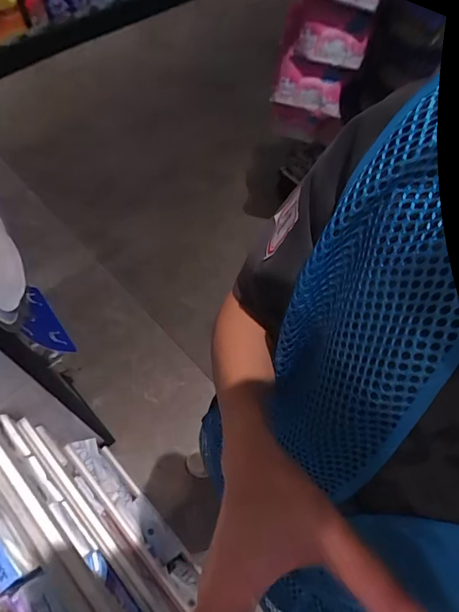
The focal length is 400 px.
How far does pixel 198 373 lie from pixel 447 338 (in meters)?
1.44

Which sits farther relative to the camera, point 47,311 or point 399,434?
point 47,311

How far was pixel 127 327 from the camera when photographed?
5.227ft

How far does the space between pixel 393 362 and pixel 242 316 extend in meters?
0.17

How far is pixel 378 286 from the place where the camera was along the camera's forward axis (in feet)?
0.83

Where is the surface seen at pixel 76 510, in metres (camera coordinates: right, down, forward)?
(-0.254, 0.340, 0.671)

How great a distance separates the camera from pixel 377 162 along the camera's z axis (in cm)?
25.0

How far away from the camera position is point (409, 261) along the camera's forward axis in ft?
0.78

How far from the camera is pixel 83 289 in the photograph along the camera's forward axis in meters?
1.69

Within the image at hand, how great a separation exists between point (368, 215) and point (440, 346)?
0.10 m

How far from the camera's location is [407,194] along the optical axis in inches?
9.73

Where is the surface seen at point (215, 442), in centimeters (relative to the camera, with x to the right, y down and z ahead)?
(-2.0, 19.8, 58.8)

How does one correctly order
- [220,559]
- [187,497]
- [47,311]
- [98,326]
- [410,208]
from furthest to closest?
[98,326] → [187,497] → [47,311] → [410,208] → [220,559]

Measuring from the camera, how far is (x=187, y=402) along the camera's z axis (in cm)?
156.3

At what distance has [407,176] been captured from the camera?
0.24 meters

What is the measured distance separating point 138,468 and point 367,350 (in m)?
1.36

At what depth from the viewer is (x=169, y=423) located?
152.6cm

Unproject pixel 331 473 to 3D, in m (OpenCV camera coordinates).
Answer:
(0.081, 0.133, 0.321)

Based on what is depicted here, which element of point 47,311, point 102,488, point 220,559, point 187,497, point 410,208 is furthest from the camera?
point 187,497

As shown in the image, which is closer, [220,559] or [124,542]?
[220,559]

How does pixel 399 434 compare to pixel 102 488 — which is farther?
pixel 102 488

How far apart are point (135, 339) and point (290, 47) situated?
3.736 feet

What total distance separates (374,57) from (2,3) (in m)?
1.90
